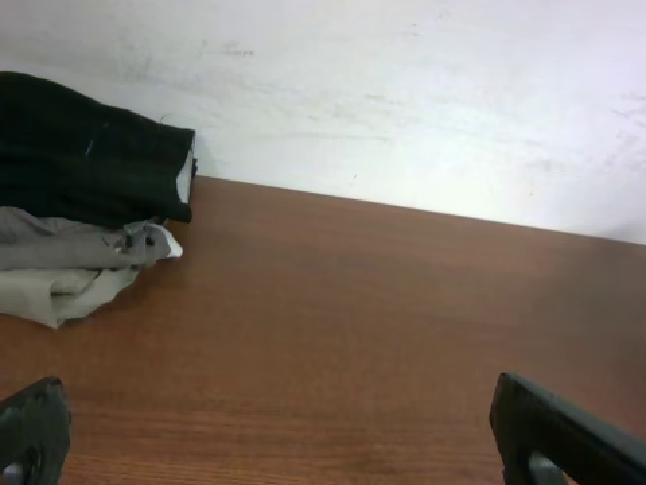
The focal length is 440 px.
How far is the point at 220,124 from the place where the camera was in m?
0.57

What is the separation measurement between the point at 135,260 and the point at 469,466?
0.926 feet

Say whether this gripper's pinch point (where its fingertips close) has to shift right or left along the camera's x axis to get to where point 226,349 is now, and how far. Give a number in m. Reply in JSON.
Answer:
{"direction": "left", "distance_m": 0.066}

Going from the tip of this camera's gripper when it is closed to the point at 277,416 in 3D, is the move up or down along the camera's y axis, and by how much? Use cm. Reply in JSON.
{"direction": "down", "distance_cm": 8.4}

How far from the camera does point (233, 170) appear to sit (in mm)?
604

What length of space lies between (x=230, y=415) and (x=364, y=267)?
0.24 metres

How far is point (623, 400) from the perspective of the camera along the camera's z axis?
394 mm

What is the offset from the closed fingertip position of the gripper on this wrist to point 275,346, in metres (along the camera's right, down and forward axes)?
(-0.029, 0.050, 0.254)

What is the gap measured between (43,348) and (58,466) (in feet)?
0.82

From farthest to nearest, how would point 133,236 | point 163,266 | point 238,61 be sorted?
1. point 238,61
2. point 163,266
3. point 133,236

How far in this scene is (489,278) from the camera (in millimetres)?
527

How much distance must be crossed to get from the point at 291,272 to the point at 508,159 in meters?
0.38

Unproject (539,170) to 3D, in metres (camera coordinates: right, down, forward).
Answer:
(0.306, -0.103, 0.650)

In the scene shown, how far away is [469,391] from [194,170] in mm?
419

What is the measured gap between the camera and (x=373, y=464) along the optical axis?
0.28m

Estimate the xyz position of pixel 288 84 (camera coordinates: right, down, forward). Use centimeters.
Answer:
(-4.4, -20.1, 55.3)

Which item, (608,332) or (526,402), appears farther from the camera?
(608,332)

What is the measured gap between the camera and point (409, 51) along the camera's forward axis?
1.804 feet

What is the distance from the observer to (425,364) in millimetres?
373

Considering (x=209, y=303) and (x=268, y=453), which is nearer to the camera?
(x=268, y=453)

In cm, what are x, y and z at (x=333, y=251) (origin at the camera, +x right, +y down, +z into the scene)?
(1.0, 1.0, 50.2)

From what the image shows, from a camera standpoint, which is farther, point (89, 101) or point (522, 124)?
point (522, 124)

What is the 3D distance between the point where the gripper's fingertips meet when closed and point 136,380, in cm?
23.4

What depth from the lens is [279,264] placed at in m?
0.45

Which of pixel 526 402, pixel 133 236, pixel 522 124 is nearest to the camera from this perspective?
pixel 526 402

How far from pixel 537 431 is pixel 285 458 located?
0.22m

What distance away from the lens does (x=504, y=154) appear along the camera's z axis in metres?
0.63
